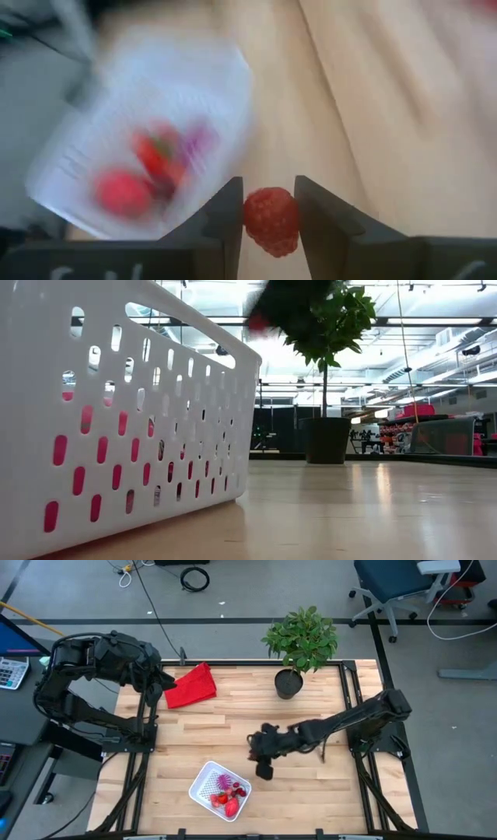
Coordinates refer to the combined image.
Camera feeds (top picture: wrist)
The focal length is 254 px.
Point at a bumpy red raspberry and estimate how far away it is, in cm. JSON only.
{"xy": [272, 220], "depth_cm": 9.4}
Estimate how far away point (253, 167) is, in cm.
25.9
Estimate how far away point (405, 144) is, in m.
0.234
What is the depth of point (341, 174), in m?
0.237
